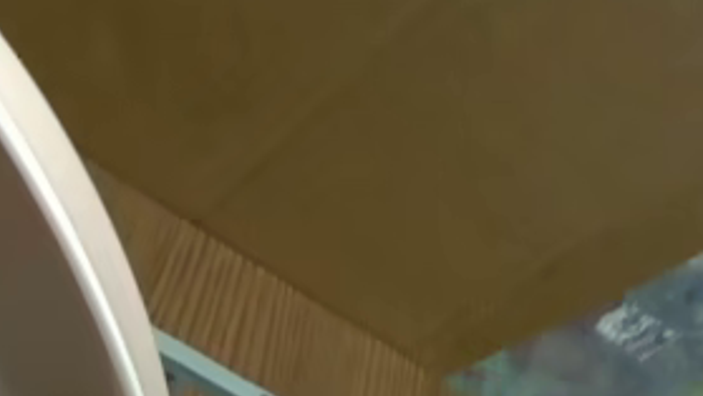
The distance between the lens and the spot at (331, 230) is 51 cm.
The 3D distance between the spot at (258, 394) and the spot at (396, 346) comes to 24 cm.
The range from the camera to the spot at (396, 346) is 58 cm.
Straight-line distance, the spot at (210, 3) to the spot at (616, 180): 23 cm.
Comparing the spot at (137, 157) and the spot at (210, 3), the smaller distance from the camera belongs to the spot at (210, 3).
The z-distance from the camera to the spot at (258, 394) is 35 cm.
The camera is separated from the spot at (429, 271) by 53 cm.
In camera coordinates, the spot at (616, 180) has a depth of 47 cm.
